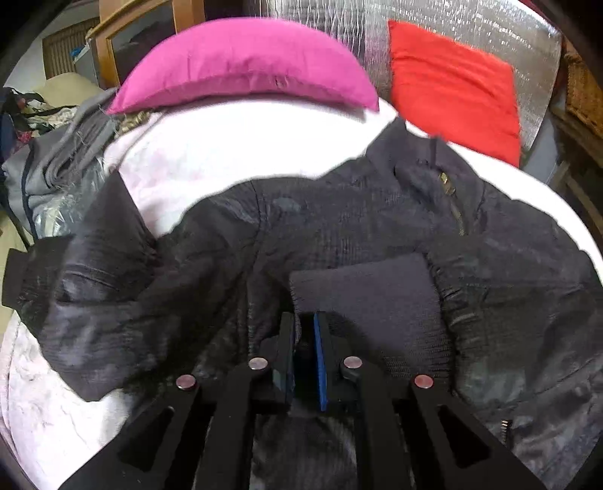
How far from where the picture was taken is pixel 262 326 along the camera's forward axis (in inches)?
4.99

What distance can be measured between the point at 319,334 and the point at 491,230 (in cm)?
20.5

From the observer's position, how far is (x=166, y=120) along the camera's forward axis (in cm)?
26.3

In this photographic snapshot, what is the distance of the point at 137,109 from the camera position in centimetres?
23.3

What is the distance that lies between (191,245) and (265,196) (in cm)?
8.1

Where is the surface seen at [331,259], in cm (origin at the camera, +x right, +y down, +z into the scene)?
(2.1, 0.0, 15.8)

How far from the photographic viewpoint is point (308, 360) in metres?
0.110

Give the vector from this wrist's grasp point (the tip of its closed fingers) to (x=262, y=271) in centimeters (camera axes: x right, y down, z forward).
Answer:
(-2.5, -2.6, 2.1)

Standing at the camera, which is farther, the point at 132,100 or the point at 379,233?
the point at 132,100

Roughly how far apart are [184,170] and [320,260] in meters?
0.253

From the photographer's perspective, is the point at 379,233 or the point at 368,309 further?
the point at 379,233

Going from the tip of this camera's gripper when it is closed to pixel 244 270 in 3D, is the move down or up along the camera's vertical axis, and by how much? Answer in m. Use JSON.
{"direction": "up", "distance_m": 0.027}

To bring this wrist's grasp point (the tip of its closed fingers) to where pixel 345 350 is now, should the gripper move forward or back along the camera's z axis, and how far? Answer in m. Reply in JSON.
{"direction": "back", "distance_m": 0.042}

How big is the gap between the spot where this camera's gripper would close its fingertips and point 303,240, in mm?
62

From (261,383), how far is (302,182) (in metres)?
0.191

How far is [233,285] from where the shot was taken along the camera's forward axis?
5.78 inches

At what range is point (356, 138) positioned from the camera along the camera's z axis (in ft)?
0.804

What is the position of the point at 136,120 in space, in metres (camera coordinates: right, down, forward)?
(-0.257, -0.218, 0.246)

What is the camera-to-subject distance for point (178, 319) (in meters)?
0.117

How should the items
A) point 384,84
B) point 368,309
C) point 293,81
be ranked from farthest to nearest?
1. point 384,84
2. point 293,81
3. point 368,309

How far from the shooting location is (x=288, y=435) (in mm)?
98

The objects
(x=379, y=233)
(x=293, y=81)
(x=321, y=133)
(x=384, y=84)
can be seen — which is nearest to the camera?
(x=379, y=233)

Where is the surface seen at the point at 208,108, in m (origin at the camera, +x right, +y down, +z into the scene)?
(-0.129, -0.211, 0.257)

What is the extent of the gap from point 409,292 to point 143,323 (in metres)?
0.162

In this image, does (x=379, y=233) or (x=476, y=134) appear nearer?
(x=379, y=233)

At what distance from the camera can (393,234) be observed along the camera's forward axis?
0.566ft

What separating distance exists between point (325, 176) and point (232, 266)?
14.6 cm
